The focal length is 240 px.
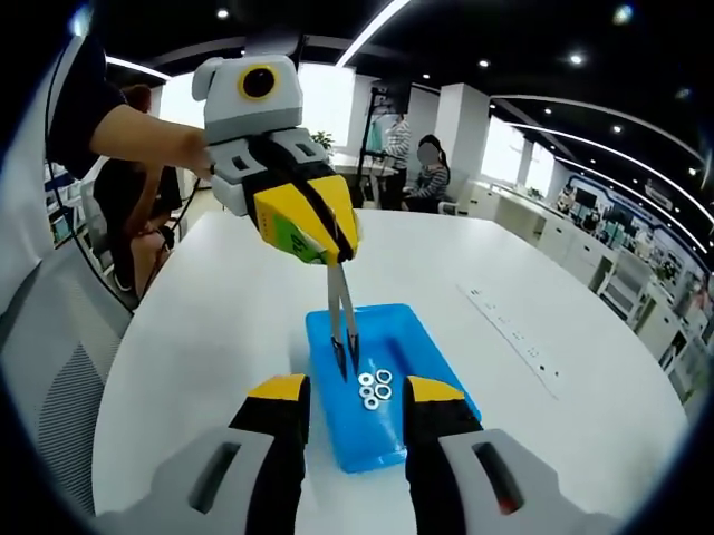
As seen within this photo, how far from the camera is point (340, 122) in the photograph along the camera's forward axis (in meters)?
3.629

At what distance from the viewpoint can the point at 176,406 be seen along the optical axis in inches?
6.12

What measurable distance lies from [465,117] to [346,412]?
4.440m

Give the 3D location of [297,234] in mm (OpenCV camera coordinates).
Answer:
(-25, -16, 96)

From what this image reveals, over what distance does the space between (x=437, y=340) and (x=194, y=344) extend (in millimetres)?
317

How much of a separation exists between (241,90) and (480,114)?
463.2 cm

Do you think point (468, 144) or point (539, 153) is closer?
point (468, 144)

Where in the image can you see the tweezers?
[349, 320]

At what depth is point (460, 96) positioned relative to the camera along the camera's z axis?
290.3 cm

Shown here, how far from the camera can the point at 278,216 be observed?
0.319 feet

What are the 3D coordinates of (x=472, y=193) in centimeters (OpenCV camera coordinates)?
(169.3, -116.7, 305.6)

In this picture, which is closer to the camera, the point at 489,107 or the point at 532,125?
the point at 489,107

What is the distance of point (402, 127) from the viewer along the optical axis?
1710mm

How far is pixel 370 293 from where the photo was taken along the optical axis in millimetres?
373

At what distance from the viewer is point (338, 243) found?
0.102 meters

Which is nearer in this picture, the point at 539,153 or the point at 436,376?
the point at 436,376

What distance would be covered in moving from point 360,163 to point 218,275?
5.598 feet

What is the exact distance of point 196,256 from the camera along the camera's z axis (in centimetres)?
39.4

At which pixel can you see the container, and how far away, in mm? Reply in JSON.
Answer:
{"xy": [391, 440], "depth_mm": 174}
